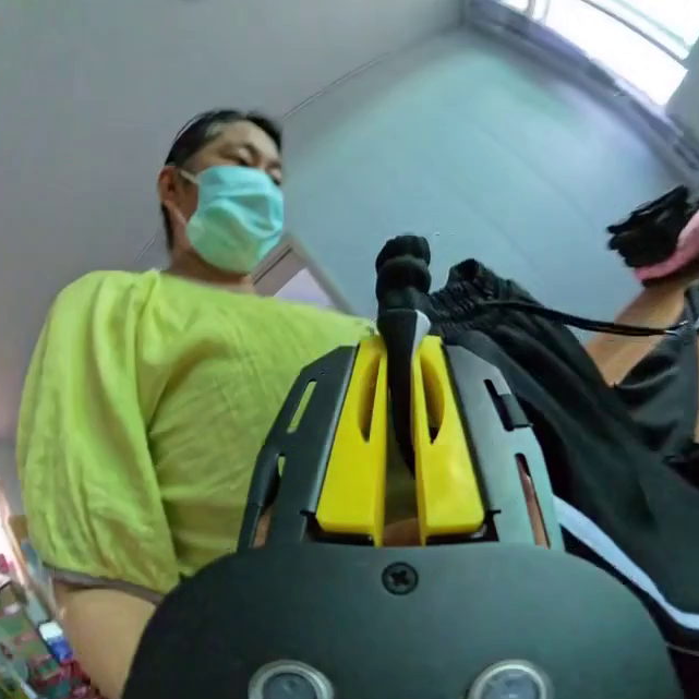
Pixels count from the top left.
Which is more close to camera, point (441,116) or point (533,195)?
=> point (533,195)
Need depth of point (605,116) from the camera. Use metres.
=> 1.40 m
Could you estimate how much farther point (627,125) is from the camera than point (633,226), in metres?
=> 0.62 m
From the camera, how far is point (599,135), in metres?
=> 1.41 m
